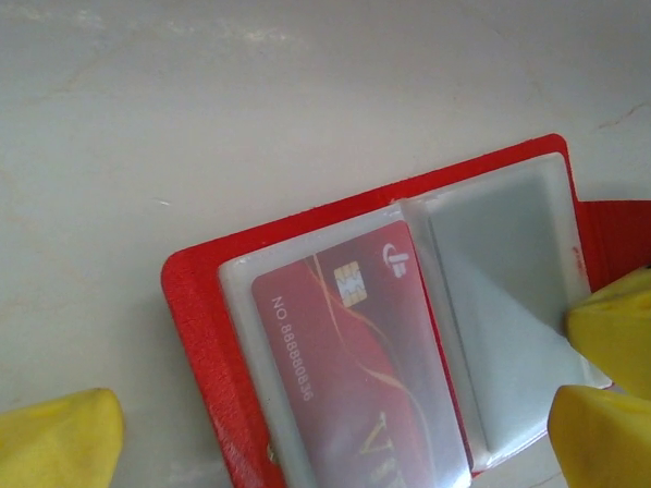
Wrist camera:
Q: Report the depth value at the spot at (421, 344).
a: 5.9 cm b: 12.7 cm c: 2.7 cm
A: b
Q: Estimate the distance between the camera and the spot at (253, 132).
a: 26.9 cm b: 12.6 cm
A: b
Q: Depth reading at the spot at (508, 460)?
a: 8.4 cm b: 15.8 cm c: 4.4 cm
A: b
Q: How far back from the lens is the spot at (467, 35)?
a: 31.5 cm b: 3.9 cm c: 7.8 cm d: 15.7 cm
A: d
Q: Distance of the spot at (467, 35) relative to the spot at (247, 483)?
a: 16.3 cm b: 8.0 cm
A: a
